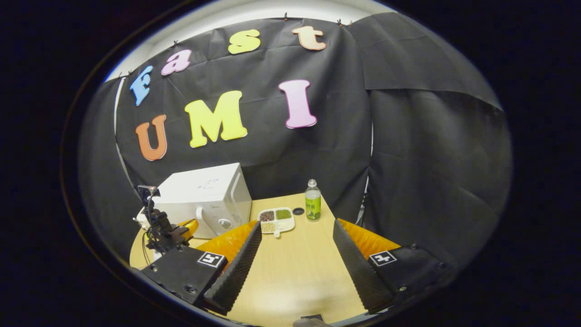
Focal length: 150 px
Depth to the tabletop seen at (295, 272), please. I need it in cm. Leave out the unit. 34.3
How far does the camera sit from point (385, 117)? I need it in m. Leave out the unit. 0.624
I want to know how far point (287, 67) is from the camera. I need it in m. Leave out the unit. 0.623
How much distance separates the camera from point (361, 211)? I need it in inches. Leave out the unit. 44.4
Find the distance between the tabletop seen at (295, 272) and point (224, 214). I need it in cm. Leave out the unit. 31.7
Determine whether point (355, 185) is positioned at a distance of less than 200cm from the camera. yes
